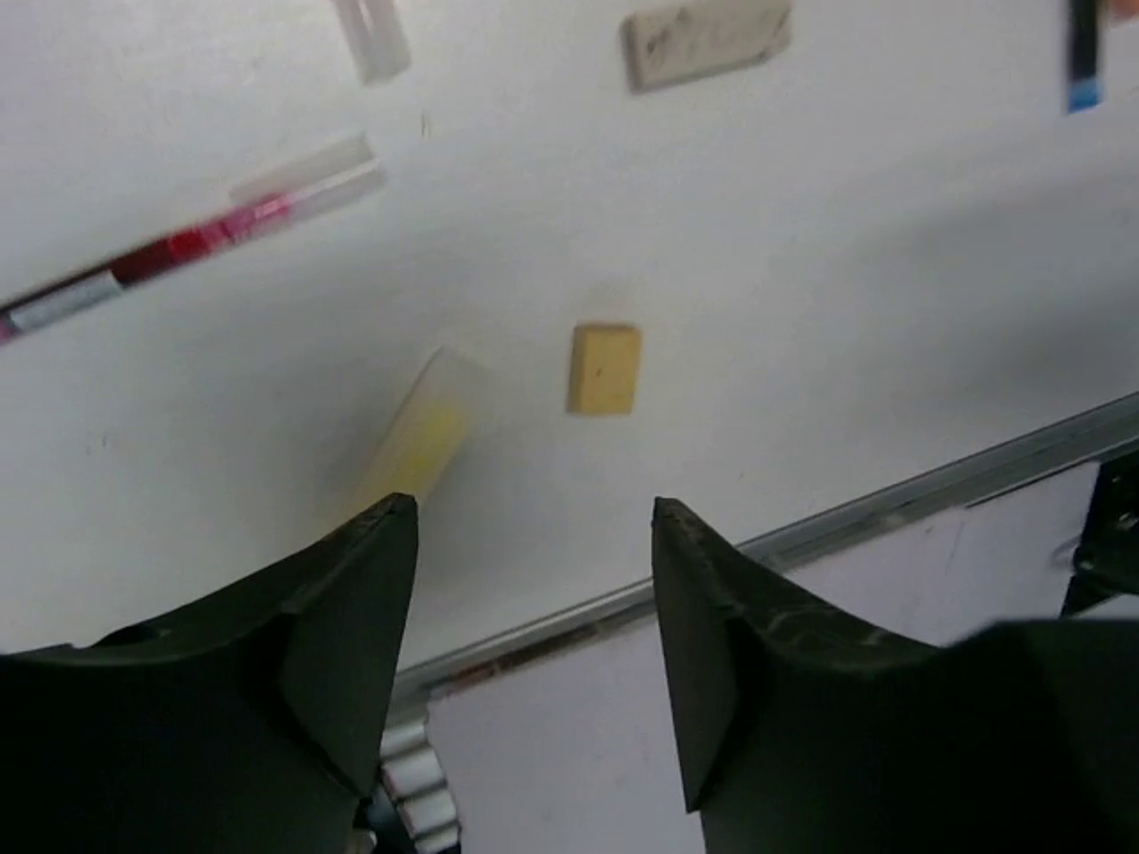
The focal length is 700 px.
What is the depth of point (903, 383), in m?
0.32
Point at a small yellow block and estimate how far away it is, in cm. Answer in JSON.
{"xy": [607, 347], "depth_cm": 25.2}
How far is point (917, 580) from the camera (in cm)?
37.1
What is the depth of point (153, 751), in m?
0.06
